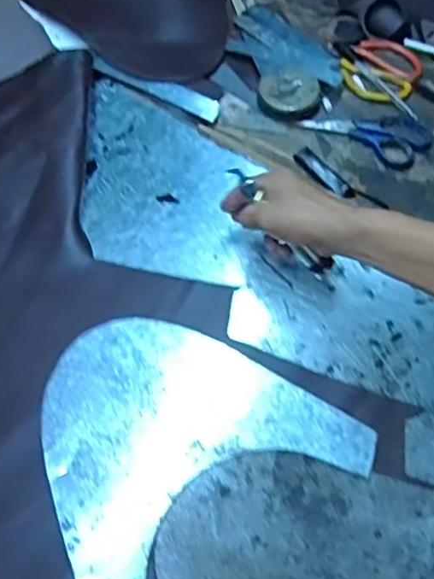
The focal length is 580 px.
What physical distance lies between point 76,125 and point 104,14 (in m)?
0.175

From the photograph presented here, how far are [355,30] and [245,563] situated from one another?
66.2cm

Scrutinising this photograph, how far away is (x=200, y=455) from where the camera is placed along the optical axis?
0.535 meters

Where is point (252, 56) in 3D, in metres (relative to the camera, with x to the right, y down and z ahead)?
(0.046, -0.302, 0.762)

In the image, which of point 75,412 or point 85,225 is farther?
point 85,225

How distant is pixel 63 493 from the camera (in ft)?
1.725

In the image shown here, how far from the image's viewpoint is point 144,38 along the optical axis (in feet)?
2.494

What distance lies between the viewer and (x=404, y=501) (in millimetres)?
505

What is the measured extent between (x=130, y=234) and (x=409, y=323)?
314 millimetres

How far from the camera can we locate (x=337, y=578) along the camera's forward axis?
1.590 ft

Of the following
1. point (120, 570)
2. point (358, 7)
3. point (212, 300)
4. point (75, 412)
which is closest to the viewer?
point (120, 570)

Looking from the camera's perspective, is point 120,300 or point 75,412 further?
point 120,300

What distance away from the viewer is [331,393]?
552 mm

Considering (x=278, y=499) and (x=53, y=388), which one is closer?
(x=278, y=499)

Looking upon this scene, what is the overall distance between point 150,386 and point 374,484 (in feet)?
0.751

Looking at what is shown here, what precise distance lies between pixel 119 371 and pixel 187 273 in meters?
0.129

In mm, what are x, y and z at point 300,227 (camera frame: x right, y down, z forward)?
(72, -54, 503)

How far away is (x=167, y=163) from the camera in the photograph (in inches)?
27.12

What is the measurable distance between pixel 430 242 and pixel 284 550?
0.951 feet

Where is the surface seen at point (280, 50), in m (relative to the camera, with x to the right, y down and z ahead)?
(0.083, -0.309, 0.760)

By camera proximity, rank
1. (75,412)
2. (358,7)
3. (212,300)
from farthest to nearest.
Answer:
1. (358,7)
2. (212,300)
3. (75,412)

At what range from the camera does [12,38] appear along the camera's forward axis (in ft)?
2.477

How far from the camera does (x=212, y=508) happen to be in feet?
1.696
